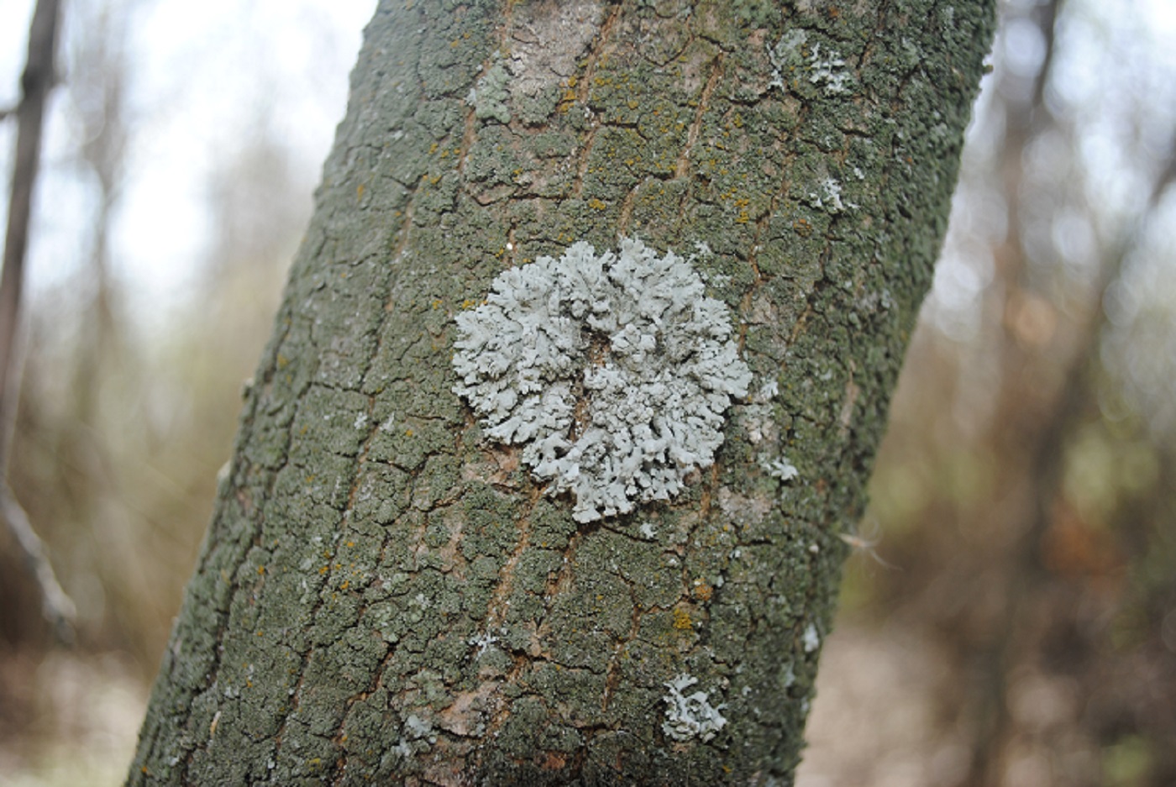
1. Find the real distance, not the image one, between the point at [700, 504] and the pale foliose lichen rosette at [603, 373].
Straight line: 3.5 cm.
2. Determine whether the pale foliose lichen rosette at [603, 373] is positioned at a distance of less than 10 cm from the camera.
No
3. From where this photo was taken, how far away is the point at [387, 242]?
It's roughly 17.2 cm from the lens.
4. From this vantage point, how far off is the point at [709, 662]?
16.4 cm, roughly.
